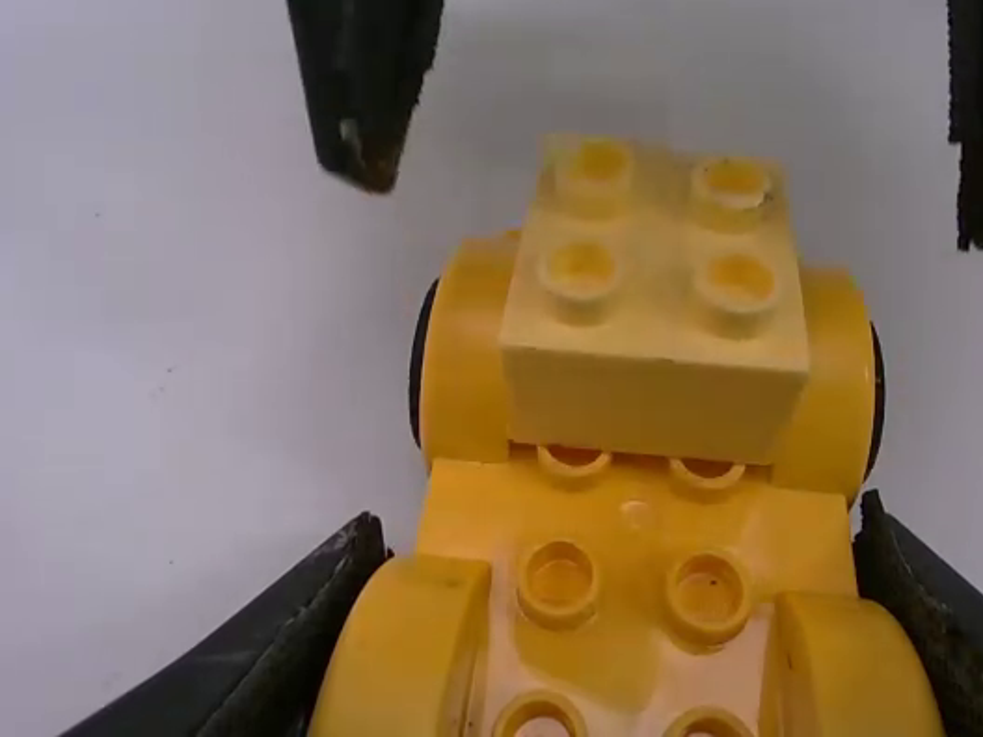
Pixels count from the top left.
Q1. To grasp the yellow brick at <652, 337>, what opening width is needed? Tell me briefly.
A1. 3.0cm, roughly.

